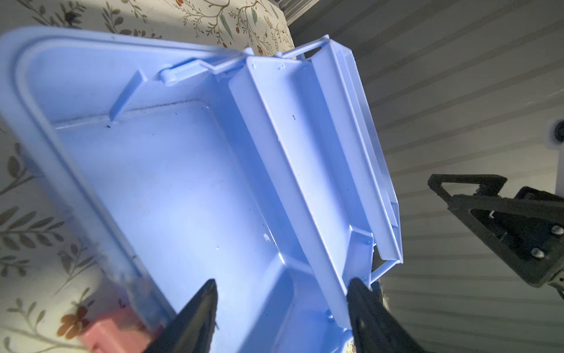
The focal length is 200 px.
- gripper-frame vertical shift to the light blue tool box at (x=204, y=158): 0.016 m up.
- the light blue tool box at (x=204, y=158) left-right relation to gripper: Left.
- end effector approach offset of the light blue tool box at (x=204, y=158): 0.118 m.
